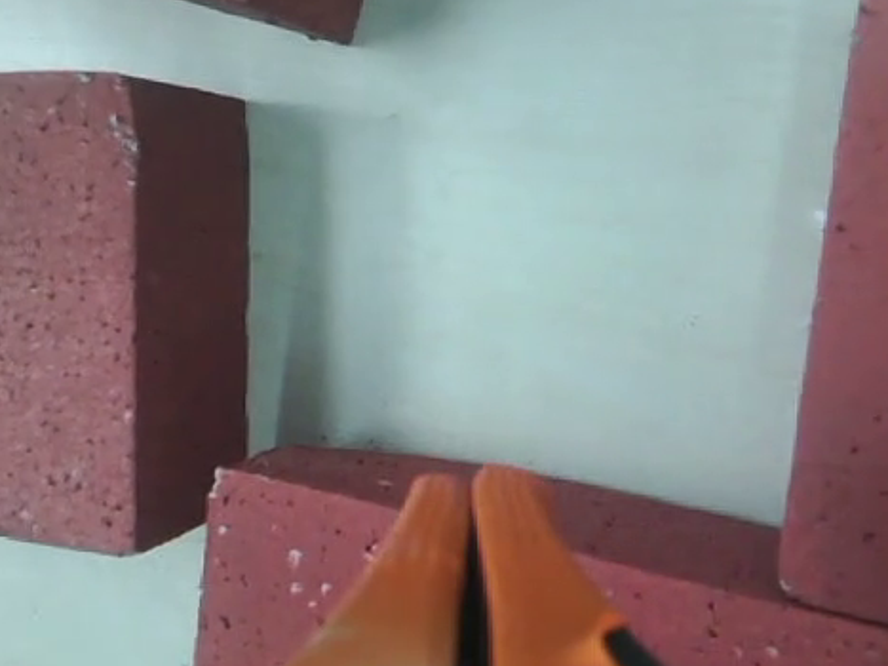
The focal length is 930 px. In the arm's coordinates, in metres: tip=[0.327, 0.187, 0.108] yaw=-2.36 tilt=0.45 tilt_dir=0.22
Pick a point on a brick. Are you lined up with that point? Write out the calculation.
Brick: pixel (61, 210)
Going straight down, the gripper lands at: (656, 370)
Error right in the image: about -0.139 m
Error up in the image: about 0.036 m
Image right, in the arm's axes = (cos(yaw), sin(yaw)) = (cos(-2.36), sin(-2.36)) = (-0.710, -0.704)
Image up, in the arm's axes = (-sin(yaw), cos(yaw)) = (0.704, -0.710)
Move = error right * image right + error up * image up = -0.139 * (-0.710, -0.704) + 0.036 * (0.704, -0.710) = (0.124, 0.072) m
New position = tip + move = (0.327, 0.187) + (0.124, 0.072) = (0.451, 0.259) m
Length of the move = sqrt(0.124^2 + 0.072^2) = 0.143 m
Lined up (within 0.02 m)? 0.143 >= 0.02, so no
